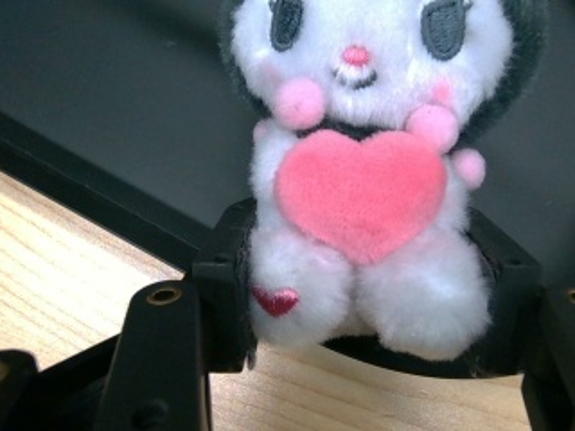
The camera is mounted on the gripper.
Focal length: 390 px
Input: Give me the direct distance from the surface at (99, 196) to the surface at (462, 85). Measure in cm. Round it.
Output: ~11 centimeters
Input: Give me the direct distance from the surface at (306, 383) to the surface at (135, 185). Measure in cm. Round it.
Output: ~9 centimeters
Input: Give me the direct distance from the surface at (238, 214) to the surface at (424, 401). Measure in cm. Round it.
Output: ~9 centimeters
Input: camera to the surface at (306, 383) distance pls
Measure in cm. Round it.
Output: It's 13 centimeters away.
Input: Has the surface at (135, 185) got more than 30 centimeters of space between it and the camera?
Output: No.
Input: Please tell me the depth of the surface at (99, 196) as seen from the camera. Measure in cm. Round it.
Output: I'd say 13 centimeters.
